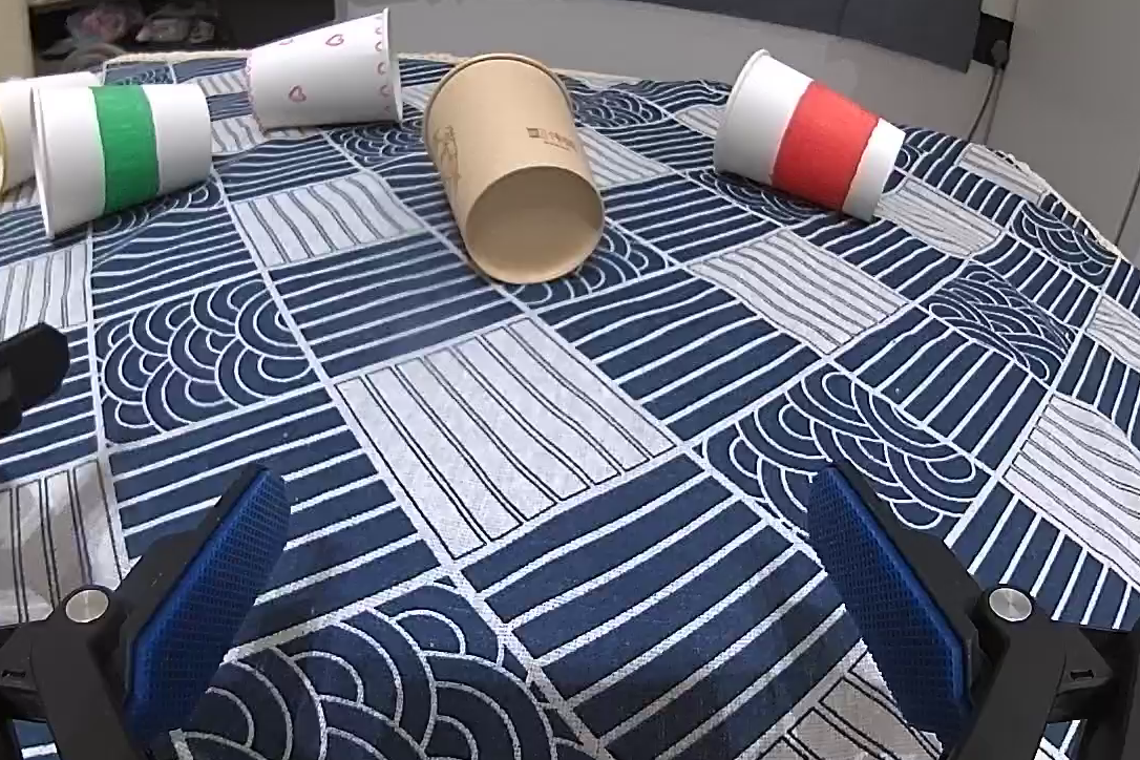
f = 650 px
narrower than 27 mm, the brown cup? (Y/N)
N
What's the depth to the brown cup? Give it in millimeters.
221 mm
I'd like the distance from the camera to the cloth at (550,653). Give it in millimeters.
118 mm
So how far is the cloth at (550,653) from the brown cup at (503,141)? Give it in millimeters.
164 mm
